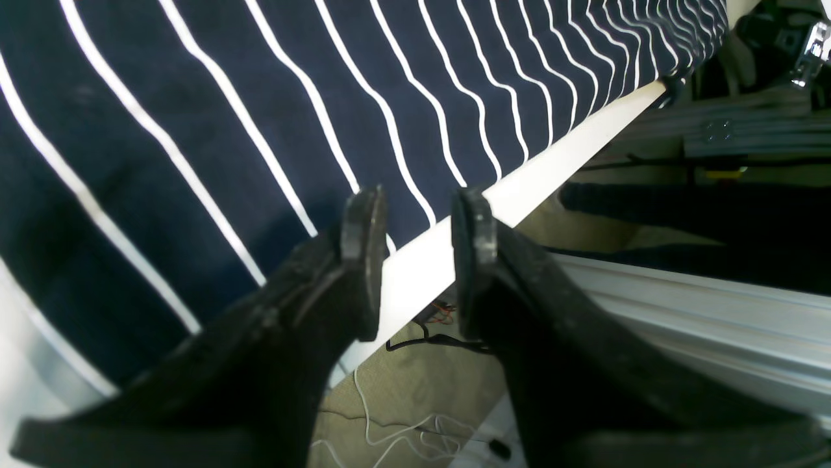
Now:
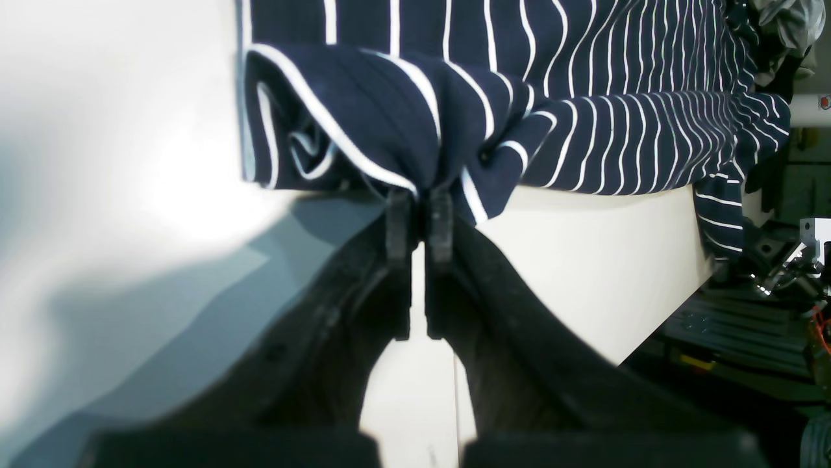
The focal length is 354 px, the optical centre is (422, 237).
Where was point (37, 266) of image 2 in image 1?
out of view
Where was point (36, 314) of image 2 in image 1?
out of view
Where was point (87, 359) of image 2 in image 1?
out of view
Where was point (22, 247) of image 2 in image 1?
out of view
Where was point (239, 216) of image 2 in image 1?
out of view
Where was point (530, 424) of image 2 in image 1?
on the gripper
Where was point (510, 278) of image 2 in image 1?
on the gripper
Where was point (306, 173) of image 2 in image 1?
moved
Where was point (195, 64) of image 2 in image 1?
out of view
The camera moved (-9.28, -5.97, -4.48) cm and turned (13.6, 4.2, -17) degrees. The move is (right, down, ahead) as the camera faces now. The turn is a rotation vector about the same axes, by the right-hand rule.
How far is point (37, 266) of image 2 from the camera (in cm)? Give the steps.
Same point in image 1: out of view, so can't triangulate
Depth ≈ 8.9 cm
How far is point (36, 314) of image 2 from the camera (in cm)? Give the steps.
Same point in image 1: out of view, so can't triangulate
Depth ≈ 8.9 cm
